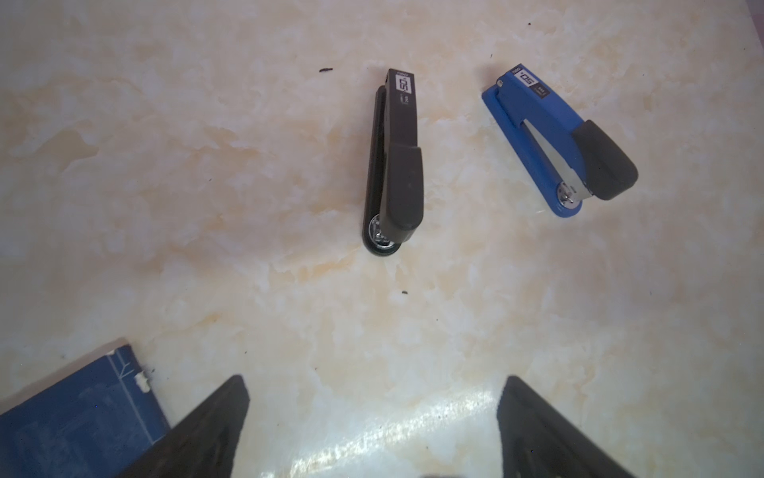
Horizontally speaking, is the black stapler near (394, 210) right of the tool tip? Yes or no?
yes

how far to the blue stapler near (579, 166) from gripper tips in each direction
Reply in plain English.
19.0cm to the right, 3.3cm up and 17.8cm forward, relative to the hand.

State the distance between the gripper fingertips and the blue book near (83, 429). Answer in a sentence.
The blue book near (83, 429) is 22.7cm away.

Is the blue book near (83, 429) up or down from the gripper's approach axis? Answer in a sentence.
In the end effector's frame, pointing straight at the blue book near (83, 429) requires the gripper to move down.

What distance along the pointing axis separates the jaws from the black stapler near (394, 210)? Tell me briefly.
10.7cm forward.

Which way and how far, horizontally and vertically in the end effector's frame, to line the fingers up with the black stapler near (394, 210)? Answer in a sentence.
The alignment correction needed for the black stapler near (394, 210) in gripper coordinates is 1.7cm to the right and 2.2cm up.

